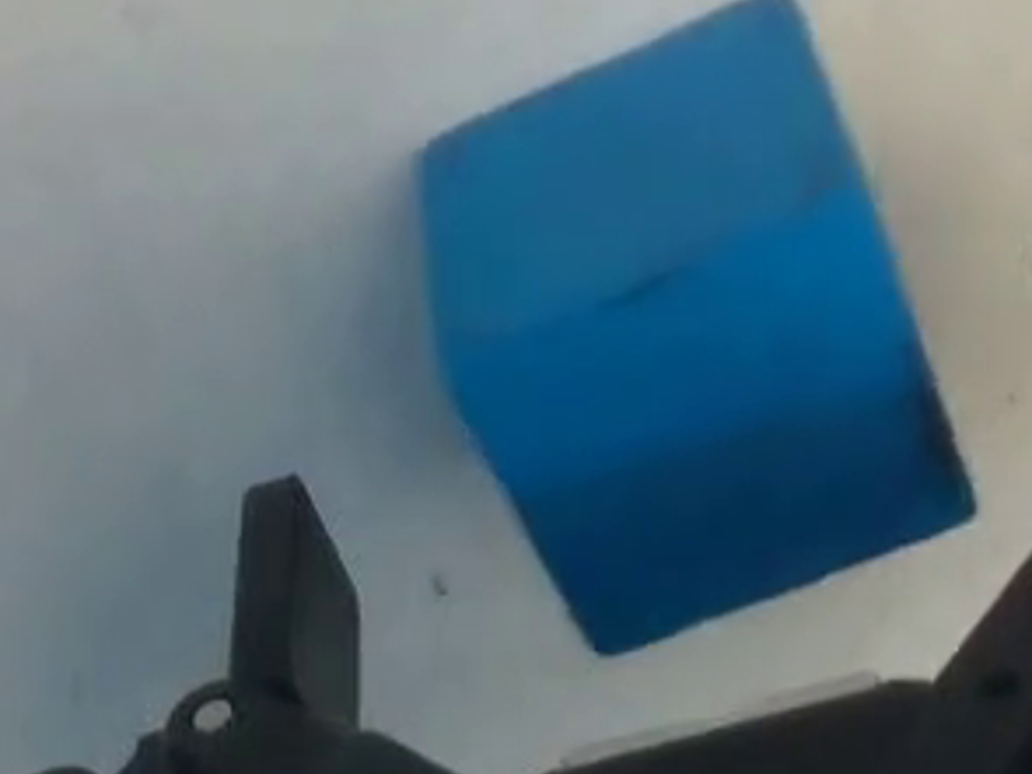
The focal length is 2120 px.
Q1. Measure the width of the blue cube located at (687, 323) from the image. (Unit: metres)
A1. 0.048

